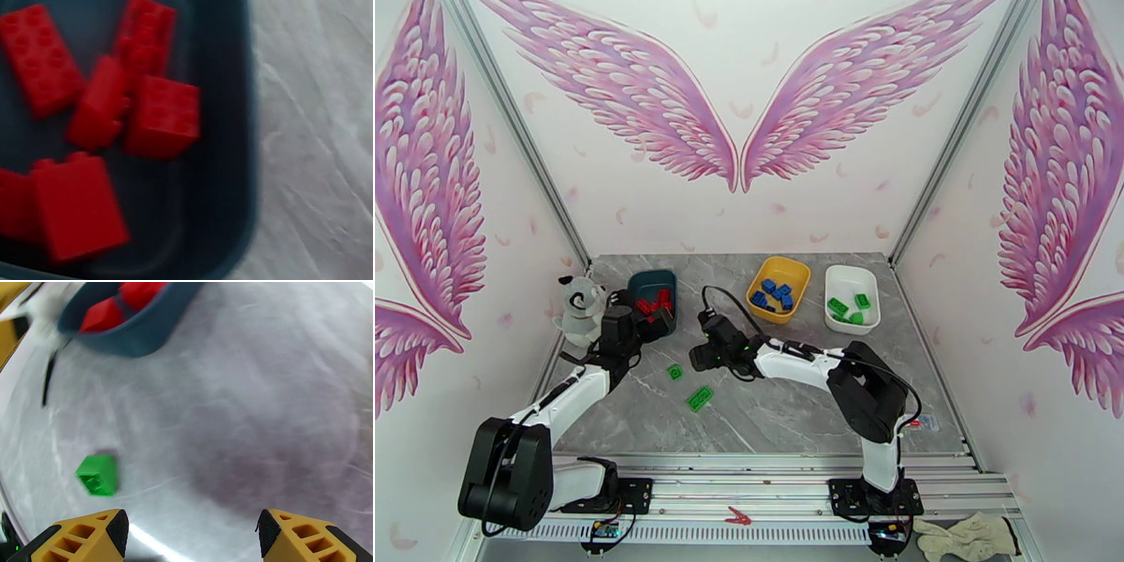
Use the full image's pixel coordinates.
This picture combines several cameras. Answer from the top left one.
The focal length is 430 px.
Depth reading at the red bricks at [162, 115]? Answer in a sentence.
Answer: The estimated depth of the red bricks at [162, 115] from the camera is 226 mm.
Before the grasp: does the red bricks at [162, 115] fit within a 70 mm grip aperture?
Answer: yes
